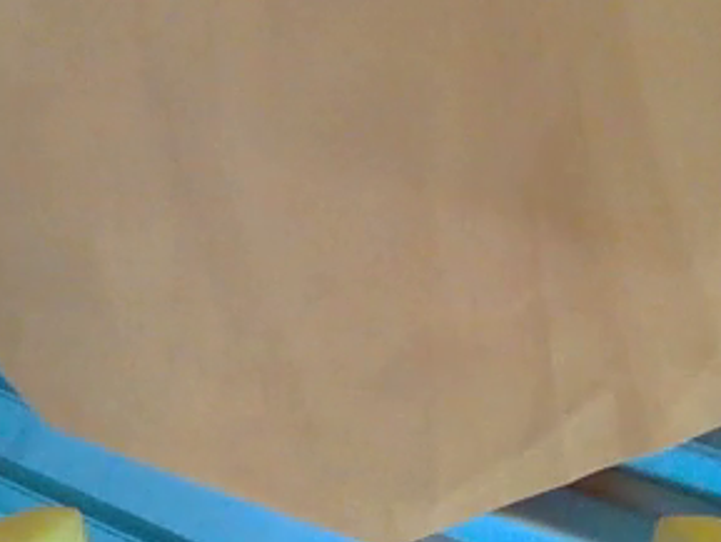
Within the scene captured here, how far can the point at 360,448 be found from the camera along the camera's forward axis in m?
0.166

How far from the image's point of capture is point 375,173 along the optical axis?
0.137 m

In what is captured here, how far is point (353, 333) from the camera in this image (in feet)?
0.506

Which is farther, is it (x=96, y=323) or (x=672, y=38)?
(x=96, y=323)

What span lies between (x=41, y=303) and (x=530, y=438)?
0.099 metres

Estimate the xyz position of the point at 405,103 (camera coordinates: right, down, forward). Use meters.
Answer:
(0.006, -0.022, 0.128)

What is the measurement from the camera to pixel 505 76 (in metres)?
0.120

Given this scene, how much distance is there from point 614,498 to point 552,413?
0.68 inches

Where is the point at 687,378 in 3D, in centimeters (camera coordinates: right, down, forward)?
(4.3, 1.4, 13.0)

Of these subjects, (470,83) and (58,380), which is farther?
(58,380)

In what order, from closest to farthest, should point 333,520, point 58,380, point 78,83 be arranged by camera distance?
1. point 78,83
2. point 333,520
3. point 58,380

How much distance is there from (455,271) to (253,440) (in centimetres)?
6.0

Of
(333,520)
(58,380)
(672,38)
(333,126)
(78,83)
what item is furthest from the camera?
(58,380)

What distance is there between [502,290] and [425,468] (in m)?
0.039

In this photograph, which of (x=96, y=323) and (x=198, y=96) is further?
(x=96, y=323)

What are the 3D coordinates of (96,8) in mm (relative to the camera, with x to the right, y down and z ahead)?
(-40, -40, 146)

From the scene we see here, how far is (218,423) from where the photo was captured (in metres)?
0.182

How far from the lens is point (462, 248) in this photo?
136 mm

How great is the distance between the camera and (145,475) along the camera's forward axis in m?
0.205

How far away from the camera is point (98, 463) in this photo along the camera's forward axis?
212mm

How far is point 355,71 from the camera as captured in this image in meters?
0.130

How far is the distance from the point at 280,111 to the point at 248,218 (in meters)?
0.021

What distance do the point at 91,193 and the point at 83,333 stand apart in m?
0.033
